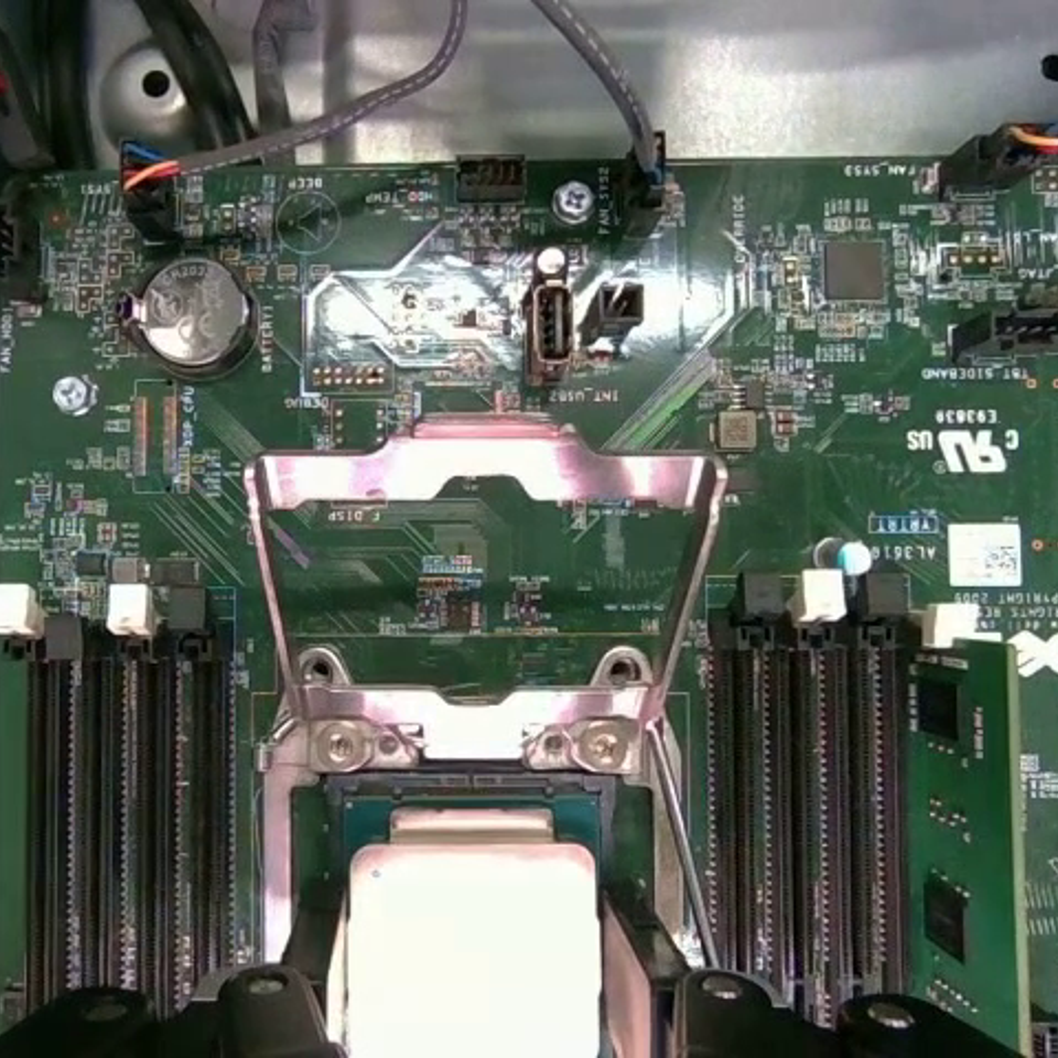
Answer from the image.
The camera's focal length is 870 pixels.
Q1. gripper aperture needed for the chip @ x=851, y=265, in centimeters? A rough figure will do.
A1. 1

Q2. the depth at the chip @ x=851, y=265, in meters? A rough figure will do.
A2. 0.16

